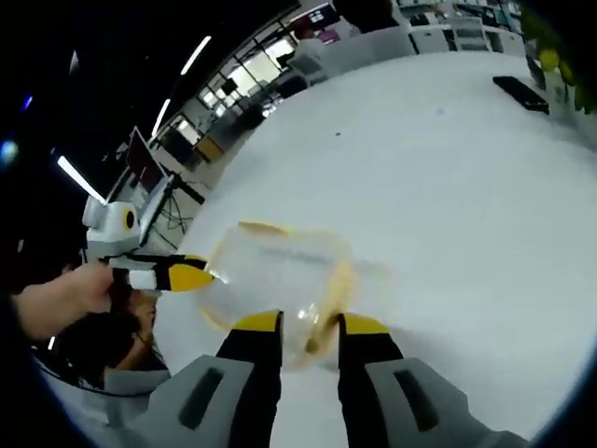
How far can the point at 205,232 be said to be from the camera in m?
0.474

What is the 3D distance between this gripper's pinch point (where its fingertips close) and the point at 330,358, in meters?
0.077

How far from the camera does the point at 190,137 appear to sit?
448.7 centimetres

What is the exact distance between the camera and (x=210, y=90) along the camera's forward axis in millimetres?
4171

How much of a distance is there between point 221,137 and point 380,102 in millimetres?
4997

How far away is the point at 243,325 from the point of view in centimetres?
8.4

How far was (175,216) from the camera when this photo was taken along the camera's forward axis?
88.1cm

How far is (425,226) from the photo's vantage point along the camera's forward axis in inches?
6.97

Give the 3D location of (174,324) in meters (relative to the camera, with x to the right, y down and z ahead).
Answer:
(-0.299, 0.222, 0.337)

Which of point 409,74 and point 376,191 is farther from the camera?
point 409,74

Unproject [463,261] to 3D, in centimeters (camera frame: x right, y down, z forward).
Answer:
(14.3, 3.2, 13.6)

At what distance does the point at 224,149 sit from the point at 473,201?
5.086 metres

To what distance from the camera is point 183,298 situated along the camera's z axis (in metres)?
0.368

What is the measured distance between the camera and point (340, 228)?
24.0cm

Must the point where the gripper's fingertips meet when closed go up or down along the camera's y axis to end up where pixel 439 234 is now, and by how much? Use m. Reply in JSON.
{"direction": "up", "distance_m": 0.048}

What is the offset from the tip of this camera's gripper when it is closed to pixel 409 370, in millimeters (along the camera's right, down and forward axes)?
(23, -7, -81)

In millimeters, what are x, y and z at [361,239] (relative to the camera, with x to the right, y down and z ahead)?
(62, 14, 214)

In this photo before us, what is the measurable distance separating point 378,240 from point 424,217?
57 mm

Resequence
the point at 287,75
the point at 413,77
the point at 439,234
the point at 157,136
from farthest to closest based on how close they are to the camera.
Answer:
the point at 157,136 > the point at 287,75 > the point at 413,77 > the point at 439,234

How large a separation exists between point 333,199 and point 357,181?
4.3 cm

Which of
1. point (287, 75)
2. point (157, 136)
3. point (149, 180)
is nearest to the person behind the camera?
point (149, 180)

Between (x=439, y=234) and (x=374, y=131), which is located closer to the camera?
(x=439, y=234)

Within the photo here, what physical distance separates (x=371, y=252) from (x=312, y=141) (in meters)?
0.314

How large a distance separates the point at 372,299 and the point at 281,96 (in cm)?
516.0

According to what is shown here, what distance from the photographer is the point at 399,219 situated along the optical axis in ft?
0.655

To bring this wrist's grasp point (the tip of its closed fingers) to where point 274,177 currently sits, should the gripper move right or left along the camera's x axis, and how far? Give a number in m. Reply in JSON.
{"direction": "left", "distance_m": 0.079}
